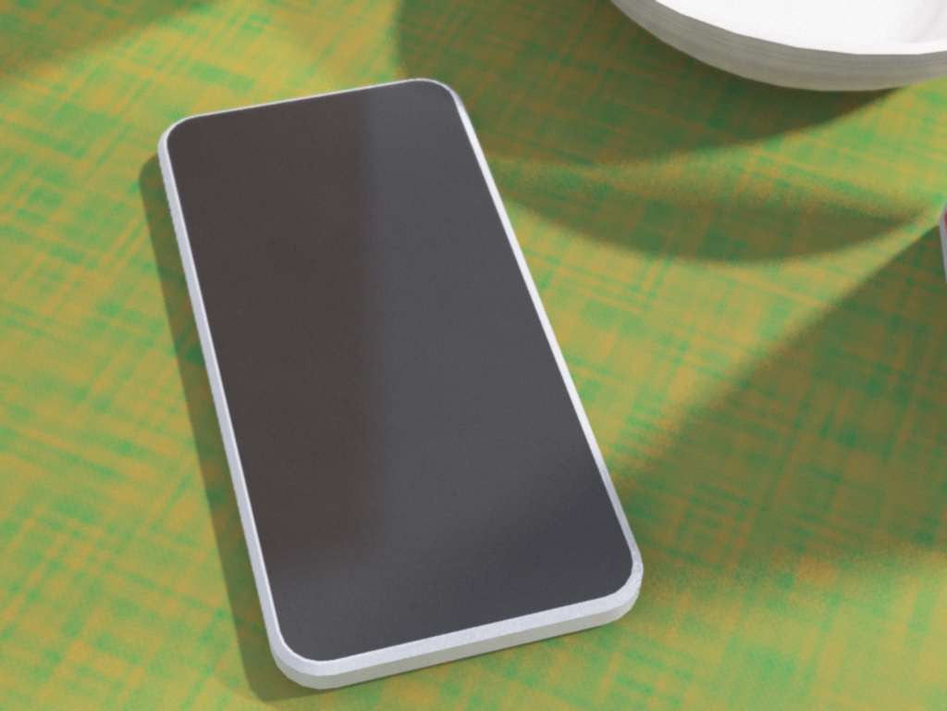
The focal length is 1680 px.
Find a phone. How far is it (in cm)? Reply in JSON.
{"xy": [388, 387], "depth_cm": 33.4}
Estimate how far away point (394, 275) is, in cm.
35.2
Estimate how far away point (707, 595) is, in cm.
31.6
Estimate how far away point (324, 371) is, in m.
0.34
